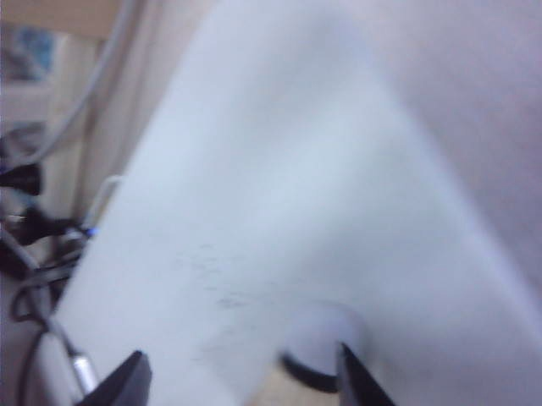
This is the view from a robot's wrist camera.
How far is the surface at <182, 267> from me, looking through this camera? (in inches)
8.0 inches

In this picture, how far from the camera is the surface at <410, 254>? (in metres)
0.122 metres

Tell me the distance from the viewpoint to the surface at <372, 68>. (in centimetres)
12.2 centimetres

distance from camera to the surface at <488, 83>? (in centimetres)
15.1 centimetres

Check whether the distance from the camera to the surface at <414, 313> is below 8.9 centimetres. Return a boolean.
False

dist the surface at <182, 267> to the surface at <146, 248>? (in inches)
1.3 inches

